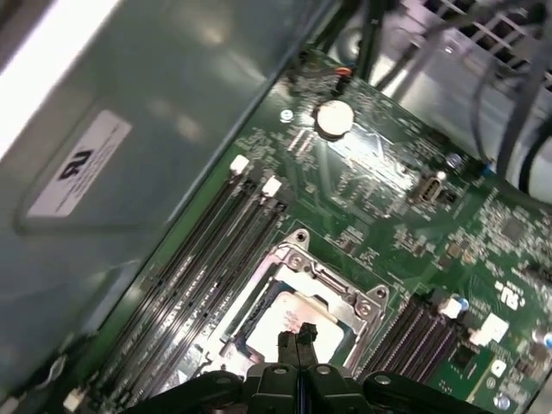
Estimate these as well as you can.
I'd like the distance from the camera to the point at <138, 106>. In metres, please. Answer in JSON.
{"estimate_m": 0.089}
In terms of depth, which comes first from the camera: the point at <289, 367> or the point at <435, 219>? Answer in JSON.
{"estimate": "point at <289, 367>"}
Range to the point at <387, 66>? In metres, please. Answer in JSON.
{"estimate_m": 0.219}
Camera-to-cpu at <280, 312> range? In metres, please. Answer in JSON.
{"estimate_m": 0.186}
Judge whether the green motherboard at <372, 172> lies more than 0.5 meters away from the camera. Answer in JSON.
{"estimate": false}
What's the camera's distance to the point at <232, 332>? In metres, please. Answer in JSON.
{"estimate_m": 0.190}
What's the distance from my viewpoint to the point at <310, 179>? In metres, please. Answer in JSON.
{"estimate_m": 0.198}
